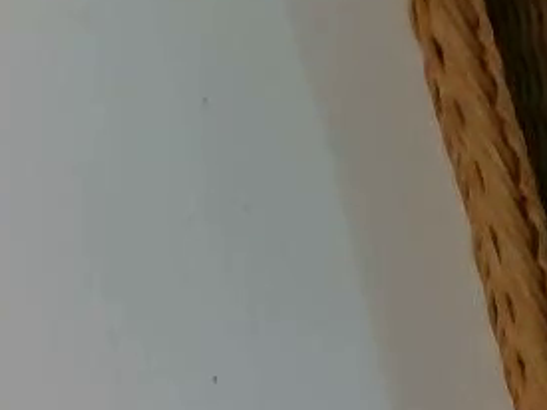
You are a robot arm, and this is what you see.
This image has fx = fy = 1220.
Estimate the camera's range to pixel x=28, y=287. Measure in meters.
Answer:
0.387 meters
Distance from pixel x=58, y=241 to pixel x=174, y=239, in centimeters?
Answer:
3.8 centimeters
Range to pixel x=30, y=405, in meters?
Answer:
0.376 meters
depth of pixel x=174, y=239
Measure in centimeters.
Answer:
40.8 centimeters
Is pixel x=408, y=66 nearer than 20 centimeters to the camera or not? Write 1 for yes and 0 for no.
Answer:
0
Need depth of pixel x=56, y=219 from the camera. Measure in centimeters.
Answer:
39.7 centimeters
